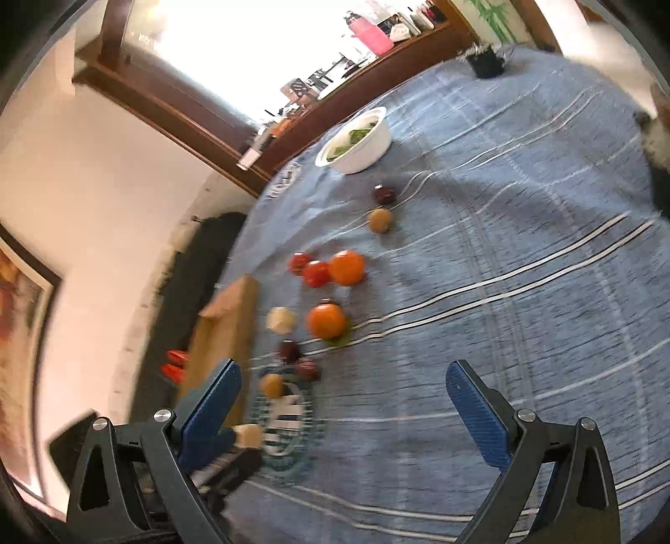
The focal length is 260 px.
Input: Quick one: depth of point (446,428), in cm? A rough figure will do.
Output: 14 cm
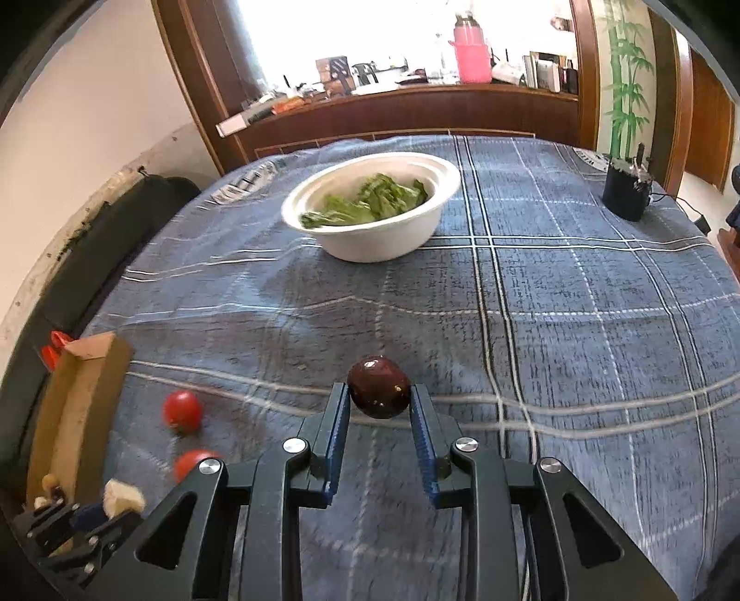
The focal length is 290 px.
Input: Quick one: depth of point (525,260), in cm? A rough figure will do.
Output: 20 cm
